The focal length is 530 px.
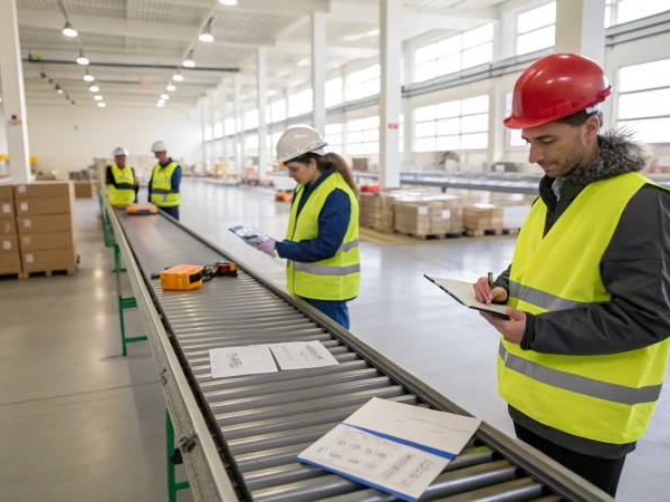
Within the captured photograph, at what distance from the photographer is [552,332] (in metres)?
1.35

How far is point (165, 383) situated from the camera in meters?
1.88

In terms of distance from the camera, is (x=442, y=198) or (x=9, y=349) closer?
(x=9, y=349)

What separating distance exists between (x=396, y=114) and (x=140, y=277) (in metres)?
10.2

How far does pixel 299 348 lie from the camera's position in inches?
83.3

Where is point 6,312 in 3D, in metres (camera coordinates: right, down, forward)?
(-3.66, 0.69, 5.87)

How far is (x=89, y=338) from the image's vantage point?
5.04 metres

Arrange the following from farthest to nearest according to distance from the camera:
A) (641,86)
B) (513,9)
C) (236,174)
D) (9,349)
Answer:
(236,174) → (513,9) → (641,86) → (9,349)

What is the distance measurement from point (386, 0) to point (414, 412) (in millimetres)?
12585

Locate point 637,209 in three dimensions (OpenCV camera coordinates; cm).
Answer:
(73, -10, 128)

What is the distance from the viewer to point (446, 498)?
1.19m

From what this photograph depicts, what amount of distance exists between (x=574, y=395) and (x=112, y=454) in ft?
8.65

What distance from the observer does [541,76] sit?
1379 mm

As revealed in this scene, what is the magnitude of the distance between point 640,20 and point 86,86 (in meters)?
27.2

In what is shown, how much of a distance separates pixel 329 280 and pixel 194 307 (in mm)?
796

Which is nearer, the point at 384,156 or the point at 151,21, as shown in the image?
the point at 384,156

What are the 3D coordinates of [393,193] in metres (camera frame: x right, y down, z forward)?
(1.30, -1.27, 11.73)

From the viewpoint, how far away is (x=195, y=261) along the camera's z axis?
3970 mm

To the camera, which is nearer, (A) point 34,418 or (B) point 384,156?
(A) point 34,418

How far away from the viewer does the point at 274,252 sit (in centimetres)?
318

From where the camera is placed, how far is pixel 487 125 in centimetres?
1832

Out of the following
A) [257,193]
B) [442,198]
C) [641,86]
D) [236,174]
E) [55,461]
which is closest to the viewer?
[55,461]

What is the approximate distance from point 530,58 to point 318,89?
5.79 metres
